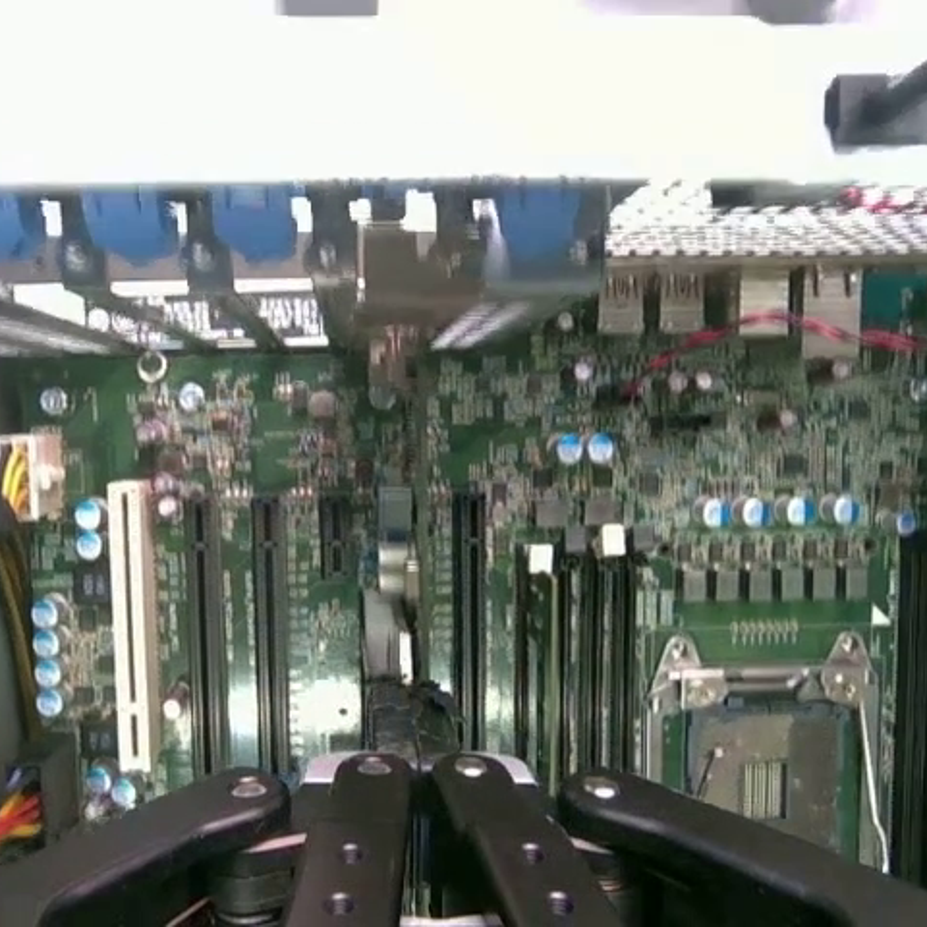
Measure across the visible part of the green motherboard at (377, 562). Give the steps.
Real span: about 27.4 cm
Endpoints: (33, 543), (897, 593)
Span in pixels = sqrt((897 - 33)^2 + (593 - 543)^2) = 865 px
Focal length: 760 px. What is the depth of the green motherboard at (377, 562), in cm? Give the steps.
Distance = focal length * real span / span in pixels = 760 * 27.4 / 865 = 24.1 cm
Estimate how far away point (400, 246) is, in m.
0.123
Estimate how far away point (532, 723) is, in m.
0.239
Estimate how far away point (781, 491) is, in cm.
23.8
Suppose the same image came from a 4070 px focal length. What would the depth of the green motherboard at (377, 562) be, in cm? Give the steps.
Distance = focal length * real span / span in pixels = 4070 * 27.4 / 865 = 128.9 cm
